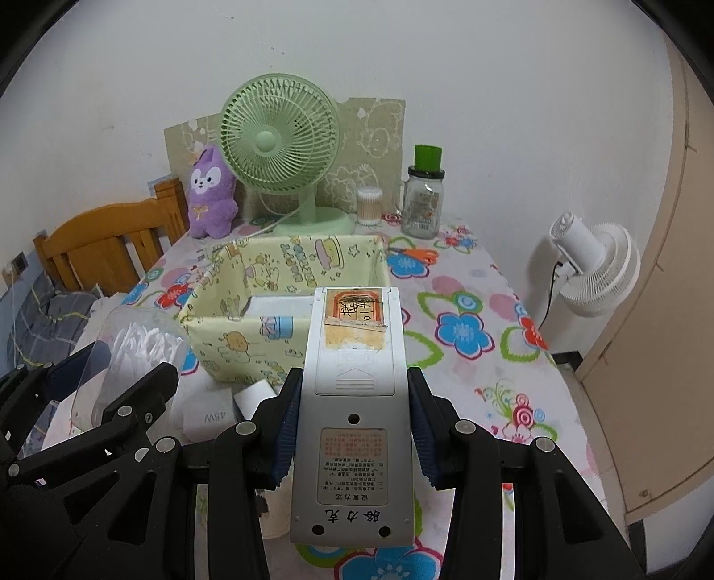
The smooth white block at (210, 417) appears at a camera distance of 21.6 cm.
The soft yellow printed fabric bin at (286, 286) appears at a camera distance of 36.2 cm.
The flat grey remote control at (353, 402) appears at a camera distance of 10.2 cm.
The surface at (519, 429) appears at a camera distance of 22.6 cm.
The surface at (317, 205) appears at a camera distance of 64.1 cm.
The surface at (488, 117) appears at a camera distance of 48.0 cm.
